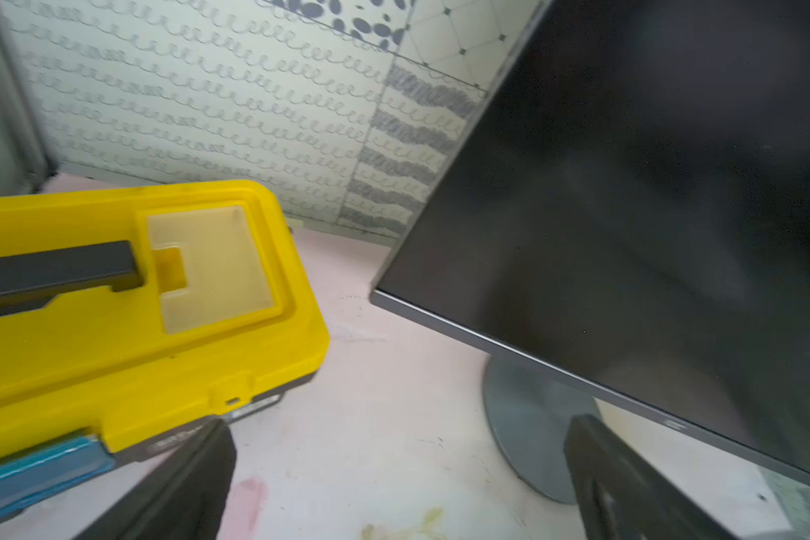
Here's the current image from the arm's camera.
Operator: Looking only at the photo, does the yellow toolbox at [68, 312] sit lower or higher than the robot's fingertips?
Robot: higher
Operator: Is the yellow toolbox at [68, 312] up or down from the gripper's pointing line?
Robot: down
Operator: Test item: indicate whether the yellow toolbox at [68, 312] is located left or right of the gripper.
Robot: left
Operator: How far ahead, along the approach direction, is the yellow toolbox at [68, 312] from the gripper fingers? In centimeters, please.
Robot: 10
